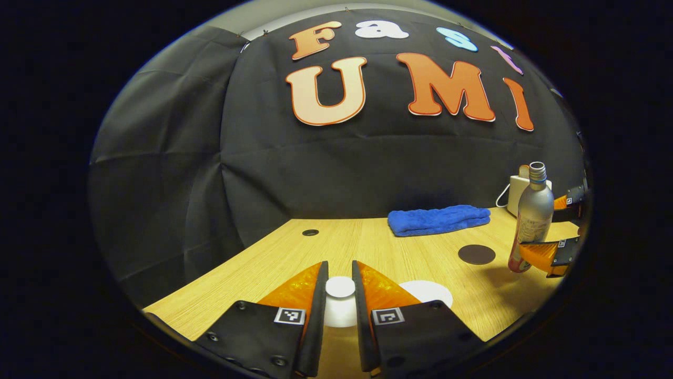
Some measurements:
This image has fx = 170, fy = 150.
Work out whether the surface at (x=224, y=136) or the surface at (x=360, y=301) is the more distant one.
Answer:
the surface at (x=224, y=136)
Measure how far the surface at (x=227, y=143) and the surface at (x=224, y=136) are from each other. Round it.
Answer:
5 centimeters
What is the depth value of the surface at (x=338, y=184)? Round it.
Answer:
63 centimeters
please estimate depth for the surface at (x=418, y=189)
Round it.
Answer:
56 centimeters
